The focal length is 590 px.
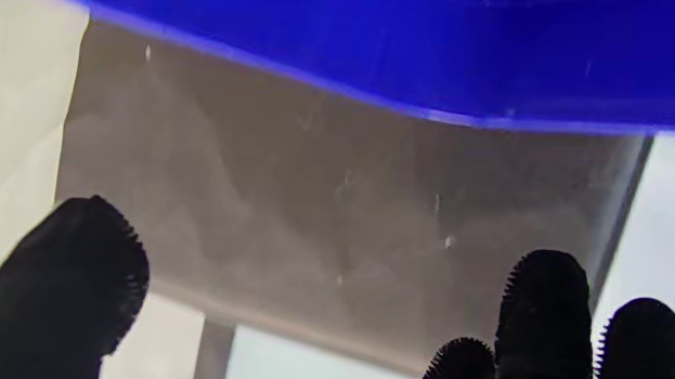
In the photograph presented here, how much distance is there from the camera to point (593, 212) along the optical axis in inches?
9.17

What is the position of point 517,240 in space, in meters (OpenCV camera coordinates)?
(0.076, 0.022, 0.248)

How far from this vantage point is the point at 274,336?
30.6 cm

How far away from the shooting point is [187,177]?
35.4cm

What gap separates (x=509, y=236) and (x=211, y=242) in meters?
0.168

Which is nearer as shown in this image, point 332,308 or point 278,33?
point 278,33

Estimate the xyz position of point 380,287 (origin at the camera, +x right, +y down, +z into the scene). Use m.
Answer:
(0.021, 0.047, 0.278)

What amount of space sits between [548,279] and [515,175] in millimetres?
160

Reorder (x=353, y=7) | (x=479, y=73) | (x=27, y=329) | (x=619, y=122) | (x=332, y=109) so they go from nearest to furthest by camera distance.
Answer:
(x=27, y=329) < (x=619, y=122) < (x=353, y=7) < (x=479, y=73) < (x=332, y=109)

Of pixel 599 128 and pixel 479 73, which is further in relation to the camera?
pixel 479 73

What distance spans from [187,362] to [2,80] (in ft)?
1.012

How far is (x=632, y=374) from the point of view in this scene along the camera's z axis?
3.52 inches

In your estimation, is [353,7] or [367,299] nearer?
[353,7]

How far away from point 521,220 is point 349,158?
0.304 feet

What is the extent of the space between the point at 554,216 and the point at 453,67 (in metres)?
0.073

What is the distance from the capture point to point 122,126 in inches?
15.48

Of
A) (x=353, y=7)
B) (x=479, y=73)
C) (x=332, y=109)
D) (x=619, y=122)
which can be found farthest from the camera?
(x=332, y=109)

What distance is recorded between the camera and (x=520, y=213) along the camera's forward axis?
249 millimetres

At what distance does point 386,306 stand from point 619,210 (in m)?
0.109

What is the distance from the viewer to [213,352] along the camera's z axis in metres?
0.326

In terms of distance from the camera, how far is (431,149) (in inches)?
10.86

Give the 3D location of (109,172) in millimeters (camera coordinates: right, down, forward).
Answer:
(-149, -10, 392)

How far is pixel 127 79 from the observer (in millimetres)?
399
